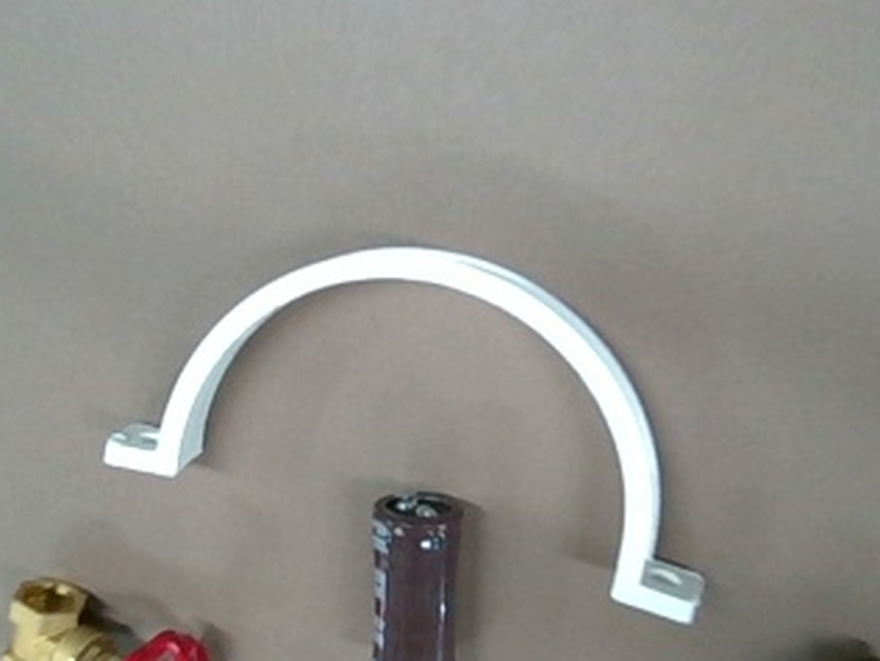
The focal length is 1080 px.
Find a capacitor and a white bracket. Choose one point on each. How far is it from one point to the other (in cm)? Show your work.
Capacitor: at (415, 526), depth ≈ 34.2 cm
White bracket: at (656, 587), depth ≈ 33.6 cm
Difference across the image ≈ 7.8 cm
Depth difference = 34.2 − 33.6 = 0.6 cm
Straight-line distance = √(difference across the image² + depth difference²) = √(7.8² + 0.6²) = 7.8 cm
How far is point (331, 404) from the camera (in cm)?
36.3
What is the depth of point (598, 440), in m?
0.349
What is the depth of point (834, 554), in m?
0.345
